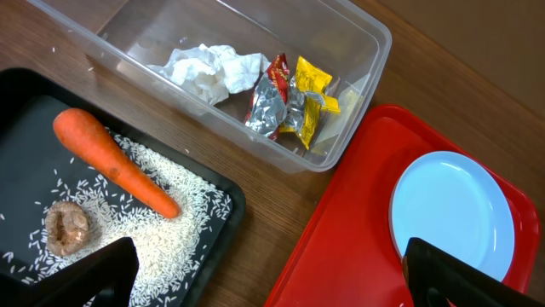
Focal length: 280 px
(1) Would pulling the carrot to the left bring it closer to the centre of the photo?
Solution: No.
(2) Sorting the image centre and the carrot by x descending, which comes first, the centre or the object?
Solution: The centre.
